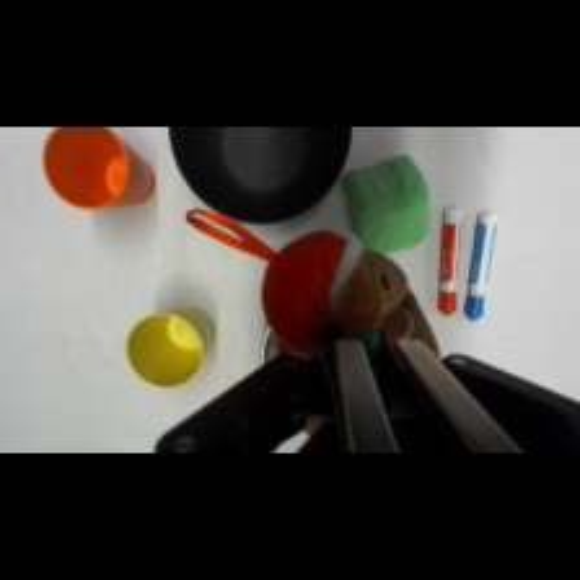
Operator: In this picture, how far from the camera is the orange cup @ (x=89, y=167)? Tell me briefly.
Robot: 0.334 m or so.
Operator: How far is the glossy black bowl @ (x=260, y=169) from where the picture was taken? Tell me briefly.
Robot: Roughly 0.361 m.
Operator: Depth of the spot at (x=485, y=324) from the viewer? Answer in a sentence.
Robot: That's 0.395 m.
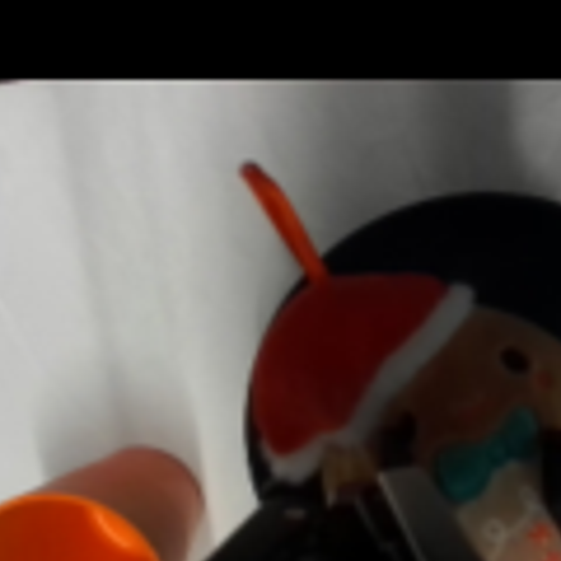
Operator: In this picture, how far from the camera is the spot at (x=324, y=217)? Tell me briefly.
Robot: 0.266 m or so.
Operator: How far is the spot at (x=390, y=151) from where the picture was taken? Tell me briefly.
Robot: Roughly 0.261 m.
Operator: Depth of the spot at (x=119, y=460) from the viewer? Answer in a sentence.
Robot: That's 0.256 m.
